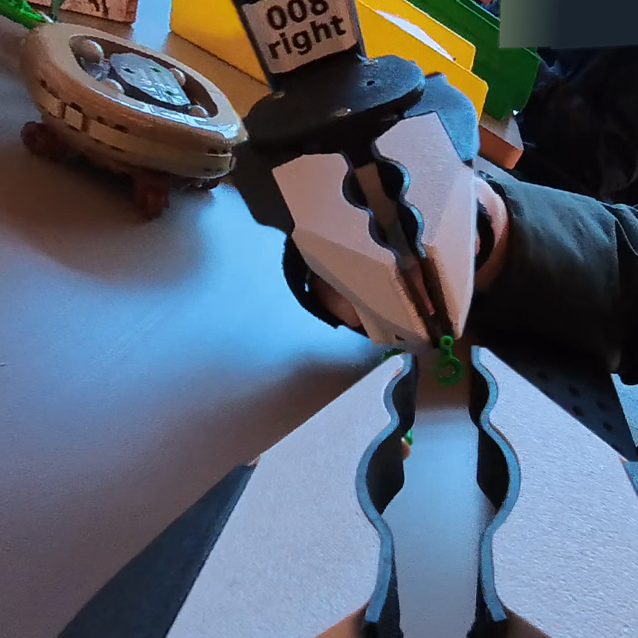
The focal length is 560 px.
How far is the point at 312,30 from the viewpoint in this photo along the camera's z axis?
0.821 ft

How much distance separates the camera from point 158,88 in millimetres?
330

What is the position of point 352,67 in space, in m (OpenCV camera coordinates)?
(0.019, -0.102, 0.257)

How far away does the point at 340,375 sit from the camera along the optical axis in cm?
29.1

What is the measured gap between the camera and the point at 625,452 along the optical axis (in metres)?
0.292

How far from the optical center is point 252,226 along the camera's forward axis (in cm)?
37.5

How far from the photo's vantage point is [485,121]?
0.858 meters

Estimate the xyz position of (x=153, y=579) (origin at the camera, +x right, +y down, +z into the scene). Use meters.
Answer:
(-0.021, 0.036, 0.078)

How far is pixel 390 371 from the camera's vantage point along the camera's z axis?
12.0cm

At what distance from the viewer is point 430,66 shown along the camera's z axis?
0.536 m

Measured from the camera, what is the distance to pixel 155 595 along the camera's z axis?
76 millimetres

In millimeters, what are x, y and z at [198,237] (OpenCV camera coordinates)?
(-58, -40, 341)
